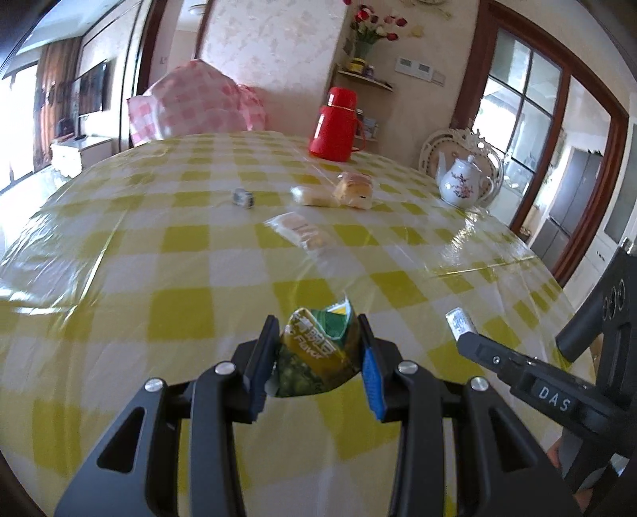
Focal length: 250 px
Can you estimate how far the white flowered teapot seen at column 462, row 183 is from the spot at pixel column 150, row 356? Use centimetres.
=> 76.0cm
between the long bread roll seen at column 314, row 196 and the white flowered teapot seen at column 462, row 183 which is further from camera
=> the white flowered teapot
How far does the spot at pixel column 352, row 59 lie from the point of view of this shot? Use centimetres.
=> 101.3cm
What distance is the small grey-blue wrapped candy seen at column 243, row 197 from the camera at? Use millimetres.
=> 334mm
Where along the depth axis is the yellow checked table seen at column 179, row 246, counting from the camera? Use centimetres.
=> 23.9cm
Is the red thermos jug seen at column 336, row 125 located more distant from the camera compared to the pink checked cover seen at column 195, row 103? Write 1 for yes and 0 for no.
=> 0
